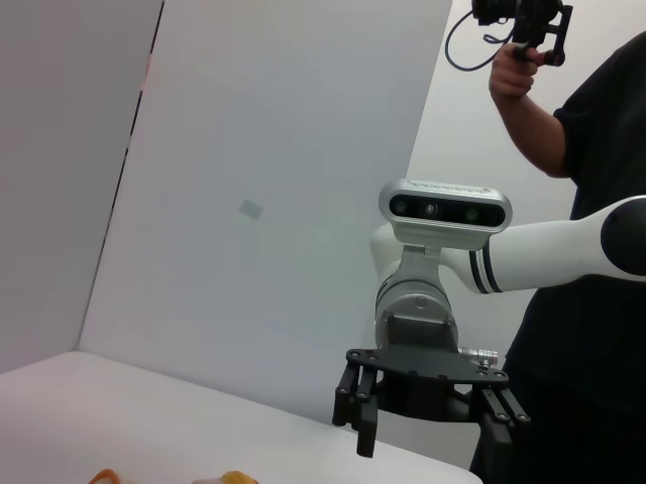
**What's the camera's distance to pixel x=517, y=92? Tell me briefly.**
89.7 centimeters or so.

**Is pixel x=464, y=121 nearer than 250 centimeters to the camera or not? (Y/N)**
Y

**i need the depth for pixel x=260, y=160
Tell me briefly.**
Its depth is about 89.8 centimeters.

